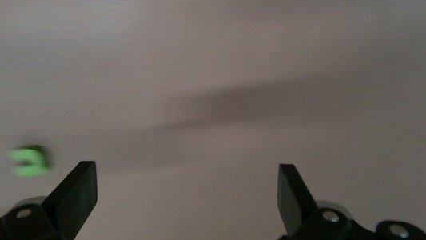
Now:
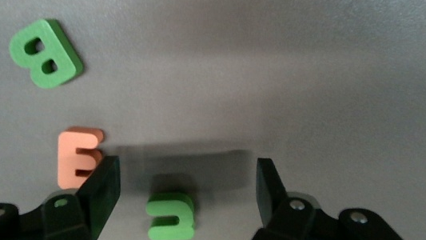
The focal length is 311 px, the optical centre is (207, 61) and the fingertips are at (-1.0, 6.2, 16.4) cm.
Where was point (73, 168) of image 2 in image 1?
out of view
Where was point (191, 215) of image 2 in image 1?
[40, 158]
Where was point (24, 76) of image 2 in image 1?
out of view
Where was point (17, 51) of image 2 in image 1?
out of view
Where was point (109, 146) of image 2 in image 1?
out of view
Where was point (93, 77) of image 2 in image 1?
out of view
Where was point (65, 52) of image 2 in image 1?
out of view
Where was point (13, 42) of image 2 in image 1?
out of view
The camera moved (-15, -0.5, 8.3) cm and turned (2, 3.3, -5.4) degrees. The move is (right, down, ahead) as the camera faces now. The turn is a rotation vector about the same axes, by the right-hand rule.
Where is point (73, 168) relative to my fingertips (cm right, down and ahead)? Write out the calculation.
Same point in image 1: out of view, so can't triangulate
Estimated depth ≈ 15.5 cm
Right of the camera = (x − centre x) × depth ÷ focal length = (73 − 207) × 15.5 ÷ 311 = -6.7 cm
Down from the camera = (y − centre y) × depth ÷ focal length = (168 − 61) × 15.5 ÷ 311 = 5.3 cm
Offset = (right, down, depth) − fingertips = (-6.7, 5.3, 15.5) − (-1.0, 6.2, 16.4) = (-5.7, -0.9, -0.9) cm
Between the fingers? no
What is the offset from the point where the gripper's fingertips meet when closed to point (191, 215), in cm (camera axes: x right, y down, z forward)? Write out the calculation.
Same point in image 1: (40, 158)
Lens distortion: small
With the camera's turn undone = (40, 158) rotated by (-2, -3.3, 5.4) degrees = (5, 156)
Parallax in x = 5 − 191 = -186 px
Pixels from centre = 5 − 207 = -202 px
Depth = (focal length × move right − pixels from centre × move ahead) ÷ parallax = (311 × (-15) − (-202) × 8.3) ÷ (-186) = (-4665 − (-1676.6)) ÷ (-186) = -2988.4 ÷ (-186) = 16.1 cm
Right of the camera = (x − centre x) × depth ÷ focal length = (191 − 207) × 16.1 ÷ 311 = -0.8 cm
Down from the camera = (y − centre y) × depth ÷ focal length = (215 − 61) × 16.1 ÷ 311 = 8.0 cm
Offset = (right, down, depth) − fingertips = (-0.8, 8.0, 16.1) − (-1.0, 6.2, 16.4) = (0.2, 1.8, -0.3) cm
Between the fingers? maybe
